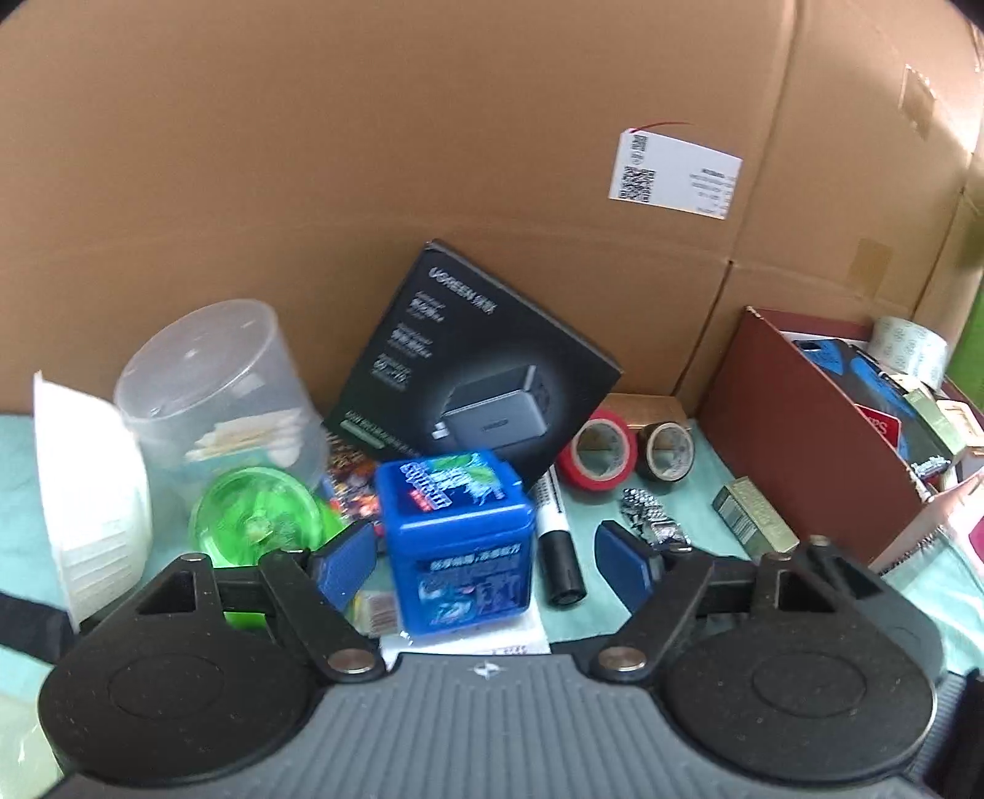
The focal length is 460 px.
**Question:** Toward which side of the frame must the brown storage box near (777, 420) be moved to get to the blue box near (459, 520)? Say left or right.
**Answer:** Left

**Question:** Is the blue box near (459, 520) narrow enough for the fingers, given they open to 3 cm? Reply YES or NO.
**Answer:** NO

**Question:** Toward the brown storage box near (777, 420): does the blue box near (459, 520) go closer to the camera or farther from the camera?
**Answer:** Farther

